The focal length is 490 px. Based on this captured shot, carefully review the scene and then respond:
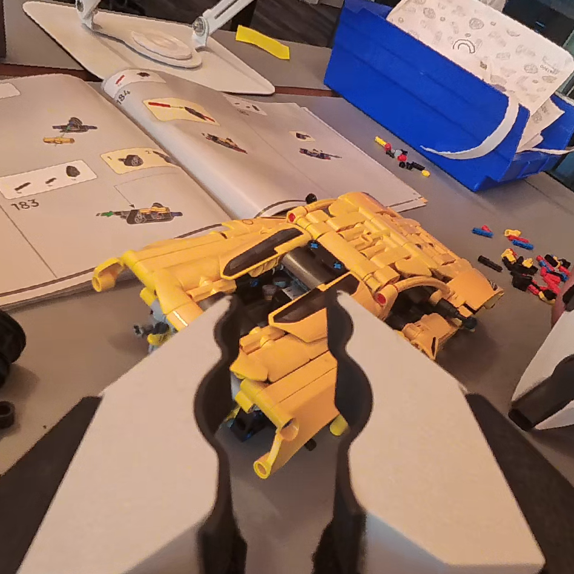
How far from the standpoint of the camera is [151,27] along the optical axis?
0.592 metres

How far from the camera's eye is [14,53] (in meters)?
0.426

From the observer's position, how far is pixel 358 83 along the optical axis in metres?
0.663

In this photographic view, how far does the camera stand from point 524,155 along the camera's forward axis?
0.605m

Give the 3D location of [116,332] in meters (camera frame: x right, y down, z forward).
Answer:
(-0.084, 0.024, 0.239)

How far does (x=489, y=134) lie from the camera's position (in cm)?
56.1

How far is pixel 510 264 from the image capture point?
466mm

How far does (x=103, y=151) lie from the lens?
0.328m

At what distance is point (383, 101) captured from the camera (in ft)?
2.114

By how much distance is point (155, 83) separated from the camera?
1.344ft
